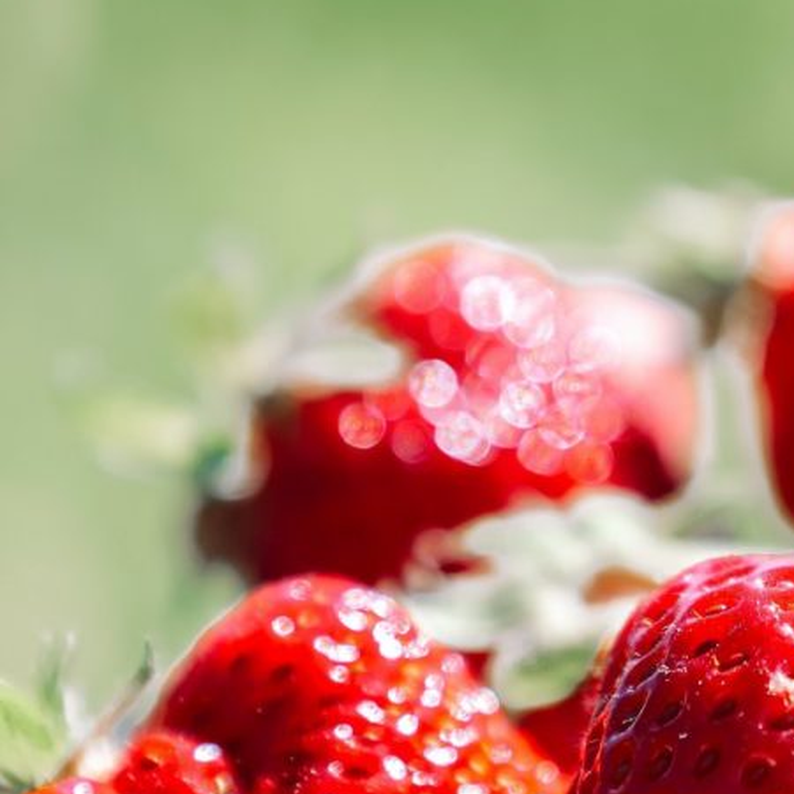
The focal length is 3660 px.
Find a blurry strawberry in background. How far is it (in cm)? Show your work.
Position in the image: (449, 411)
Edge pixels: (200, 505), (694, 325)
Size in pixels = sqrt((694 - 200)**2 + (505 - 325)**2) = 526 px
True size ~ 3.7 cm
Depth = focal length * true size / size in pixels = 3660 * 3.7 / 526 = 25.7 cm
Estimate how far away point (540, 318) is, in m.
0.263
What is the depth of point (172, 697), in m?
0.208
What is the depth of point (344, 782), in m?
0.201
